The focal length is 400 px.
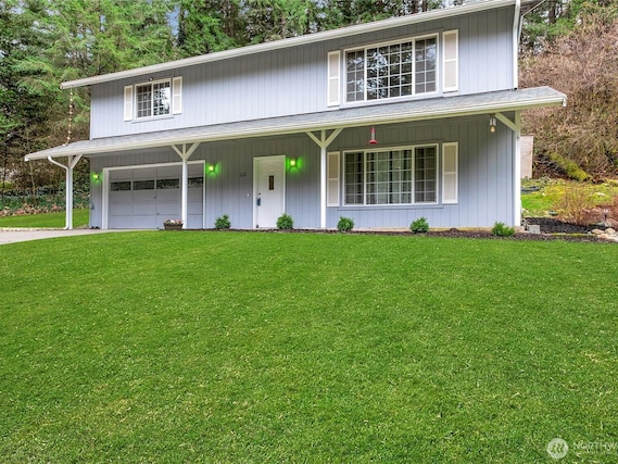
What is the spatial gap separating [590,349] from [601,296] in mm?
1344

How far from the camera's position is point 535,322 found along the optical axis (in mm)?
3594

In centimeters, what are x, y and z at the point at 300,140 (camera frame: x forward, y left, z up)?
(1112, 24, 251)

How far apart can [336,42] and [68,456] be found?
10.8 meters

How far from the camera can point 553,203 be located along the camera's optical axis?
38.6 feet

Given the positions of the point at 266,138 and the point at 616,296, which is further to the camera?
the point at 266,138

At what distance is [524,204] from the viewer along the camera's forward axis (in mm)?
12610

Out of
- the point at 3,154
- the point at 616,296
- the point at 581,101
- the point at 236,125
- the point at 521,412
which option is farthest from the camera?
the point at 3,154

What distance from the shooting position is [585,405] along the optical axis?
2473 mm

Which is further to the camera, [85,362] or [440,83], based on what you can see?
[440,83]

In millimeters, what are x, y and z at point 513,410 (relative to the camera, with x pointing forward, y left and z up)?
(2457, -1224, -1069)

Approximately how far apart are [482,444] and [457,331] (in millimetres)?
1326

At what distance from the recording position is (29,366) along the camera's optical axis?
10.8 feet

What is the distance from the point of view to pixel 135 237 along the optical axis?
8696 millimetres

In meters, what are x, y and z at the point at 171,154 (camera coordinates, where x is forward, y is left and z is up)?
(12.65, 4.35, 2.43)

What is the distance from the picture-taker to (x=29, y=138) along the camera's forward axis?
20.6 meters

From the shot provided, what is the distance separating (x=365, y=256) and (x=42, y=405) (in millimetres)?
4270

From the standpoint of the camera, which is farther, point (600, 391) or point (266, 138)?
point (266, 138)

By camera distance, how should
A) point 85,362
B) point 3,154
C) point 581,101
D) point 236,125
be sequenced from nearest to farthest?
point 85,362
point 236,125
point 581,101
point 3,154

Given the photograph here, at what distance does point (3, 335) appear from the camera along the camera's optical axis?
3868 mm

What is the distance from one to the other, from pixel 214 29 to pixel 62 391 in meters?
24.2

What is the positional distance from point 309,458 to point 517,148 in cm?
874

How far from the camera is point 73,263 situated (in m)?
6.31
